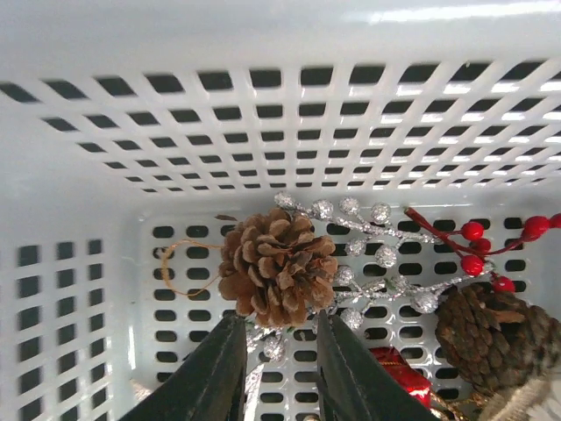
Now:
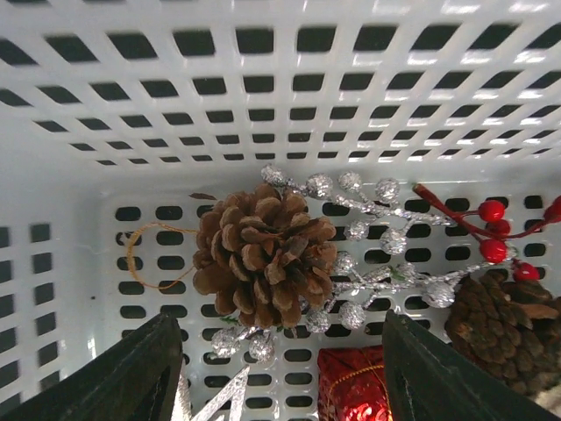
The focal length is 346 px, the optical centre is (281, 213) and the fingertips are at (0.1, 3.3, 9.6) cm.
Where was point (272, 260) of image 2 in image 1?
[282, 269]
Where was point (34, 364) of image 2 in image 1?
[87, 355]
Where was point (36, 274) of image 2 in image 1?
[91, 281]
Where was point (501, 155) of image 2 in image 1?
[478, 183]
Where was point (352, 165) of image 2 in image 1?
[351, 191]
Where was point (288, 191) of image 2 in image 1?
[297, 214]
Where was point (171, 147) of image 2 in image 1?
[202, 179]
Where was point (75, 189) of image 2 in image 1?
[122, 211]
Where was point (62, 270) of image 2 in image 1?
[110, 278]
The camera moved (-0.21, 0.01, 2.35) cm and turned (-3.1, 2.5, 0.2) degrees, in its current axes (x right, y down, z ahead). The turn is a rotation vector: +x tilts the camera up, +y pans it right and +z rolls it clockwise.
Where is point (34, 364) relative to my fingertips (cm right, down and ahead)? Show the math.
Same point in image 1: (87, 355)
Lens distortion: small
Without the rotation = (87, 355) rotated by (3.1, -2.5, -0.2) degrees = (71, 338)
Disparity in x = 71 - 34 = 37 px
Pixels from centre = 71 - 281 = -210 px
Depth = (focal length * move right - pixels from centre * move ahead) / disparity = (346 * (-0.21) - (-210) * 2.35) / 37 = (-72.66 - (-493.5)) / 37 = 420.84 / 37 = 11.4 cm
Right of the camera: about -8.3 cm
Down from the camera: about 5.1 cm
Offset = (right, down, depth) - fingertips = (-8.3, 5.1, 11.4) - (0.1, 3.3, 9.6) = (-8.4, 1.8, 1.8) cm
Would closing now pinch that exact spot? no
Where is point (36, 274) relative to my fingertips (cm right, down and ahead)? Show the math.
Same point in image 1: (91, 281)
Lens distortion: small
Without the rotation = (91, 281) rotated by (3.1, -2.5, -0.2) degrees = (73, 264)
Disparity in x = 73 - 36 = 37 px
Pixels from centre = 73 - 281 = -208 px
Depth = (focal length * move right - pixels from centre * move ahead) / disparity = (346 * (-0.21) - (-208) * 2.35) / 37 = (-72.66 - (-488.8)) / 37 = 416.14 / 37 = 11.2 cm
Right of the camera: about -8.1 cm
Down from the camera: about 2.0 cm
Offset = (right, down, depth) - fingertips = (-8.1, 2.0, 11.2) - (0.1, 3.3, 9.6) = (-8.2, -1.3, 1.6) cm
Would closing now pinch that exact spot? no
